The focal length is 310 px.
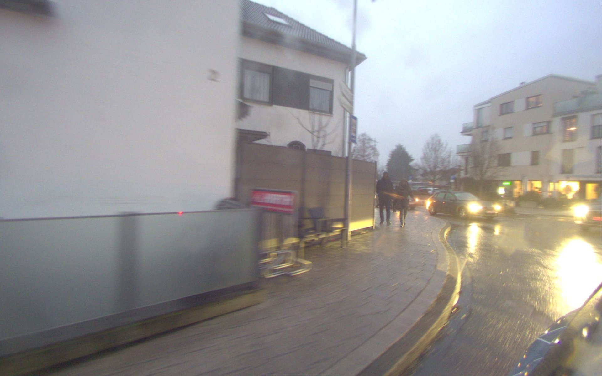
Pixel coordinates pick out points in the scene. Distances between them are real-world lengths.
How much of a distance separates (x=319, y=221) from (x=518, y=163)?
4023 centimetres

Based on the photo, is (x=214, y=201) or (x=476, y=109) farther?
(x=476, y=109)

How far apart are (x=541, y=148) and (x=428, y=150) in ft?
38.9

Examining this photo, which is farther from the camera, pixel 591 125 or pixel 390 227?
pixel 591 125

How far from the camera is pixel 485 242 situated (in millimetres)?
8450

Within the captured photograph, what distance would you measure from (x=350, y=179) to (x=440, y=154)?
39.3 meters

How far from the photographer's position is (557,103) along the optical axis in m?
33.3

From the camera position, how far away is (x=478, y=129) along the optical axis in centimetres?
4226

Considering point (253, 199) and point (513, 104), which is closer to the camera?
point (253, 199)

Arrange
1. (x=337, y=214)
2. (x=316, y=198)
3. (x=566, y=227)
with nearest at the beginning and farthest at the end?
(x=316, y=198) → (x=337, y=214) → (x=566, y=227)

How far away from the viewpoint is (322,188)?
714 centimetres

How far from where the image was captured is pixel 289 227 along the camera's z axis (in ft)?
18.4

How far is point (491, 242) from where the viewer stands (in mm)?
8781

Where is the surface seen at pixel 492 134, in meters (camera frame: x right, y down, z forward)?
(25.21, -6.22, 40.23)

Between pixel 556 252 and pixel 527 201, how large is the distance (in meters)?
26.0

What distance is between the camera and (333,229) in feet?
24.2

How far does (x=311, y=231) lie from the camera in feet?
22.3

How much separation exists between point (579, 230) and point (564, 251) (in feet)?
20.2

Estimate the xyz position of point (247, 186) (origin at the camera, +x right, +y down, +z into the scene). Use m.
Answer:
(-0.84, 0.04, 5.34)

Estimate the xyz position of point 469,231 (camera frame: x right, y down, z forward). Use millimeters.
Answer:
(5838, 1534, 10537)

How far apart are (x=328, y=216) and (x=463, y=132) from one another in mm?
45296

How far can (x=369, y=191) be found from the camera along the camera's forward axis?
29.8ft

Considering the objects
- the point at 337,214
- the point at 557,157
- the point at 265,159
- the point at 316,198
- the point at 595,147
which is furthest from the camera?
the point at 557,157
